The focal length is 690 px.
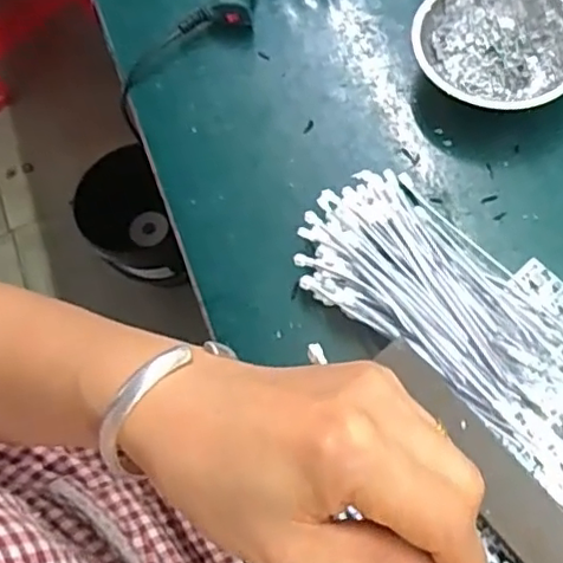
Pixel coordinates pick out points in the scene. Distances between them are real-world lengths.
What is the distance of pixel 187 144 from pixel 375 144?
0.477ft

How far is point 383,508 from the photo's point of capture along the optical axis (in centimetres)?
21.3

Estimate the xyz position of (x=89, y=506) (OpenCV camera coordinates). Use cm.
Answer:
(-11.9, 14.3, 47.7)

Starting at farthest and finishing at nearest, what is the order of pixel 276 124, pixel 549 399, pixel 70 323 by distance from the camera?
pixel 276 124, pixel 549 399, pixel 70 323

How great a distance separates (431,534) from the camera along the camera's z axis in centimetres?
21.4

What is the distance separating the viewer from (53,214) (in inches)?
56.13

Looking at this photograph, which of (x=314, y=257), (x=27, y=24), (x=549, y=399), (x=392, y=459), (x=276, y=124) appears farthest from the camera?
(x=27, y=24)

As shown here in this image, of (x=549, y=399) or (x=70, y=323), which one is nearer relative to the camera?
(x=70, y=323)

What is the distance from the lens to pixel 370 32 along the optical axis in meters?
0.550

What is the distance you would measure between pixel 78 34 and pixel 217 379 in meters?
1.436

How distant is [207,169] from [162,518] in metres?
0.258

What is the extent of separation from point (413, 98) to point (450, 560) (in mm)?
383

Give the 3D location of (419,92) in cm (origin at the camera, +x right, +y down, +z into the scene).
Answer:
(10.8, -14.8, 51.9)

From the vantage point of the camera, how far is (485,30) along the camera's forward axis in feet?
1.705

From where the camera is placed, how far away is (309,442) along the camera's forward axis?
21.4 cm

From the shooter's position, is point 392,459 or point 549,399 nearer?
point 392,459

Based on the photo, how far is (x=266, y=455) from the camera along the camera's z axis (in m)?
0.222

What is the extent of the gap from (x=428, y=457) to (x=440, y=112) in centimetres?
34.0

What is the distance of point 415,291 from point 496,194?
0.113 m

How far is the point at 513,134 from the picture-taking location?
496 millimetres

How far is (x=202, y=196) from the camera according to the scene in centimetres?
51.6

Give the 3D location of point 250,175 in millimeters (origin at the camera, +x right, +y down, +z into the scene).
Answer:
(-21, -78, 509)
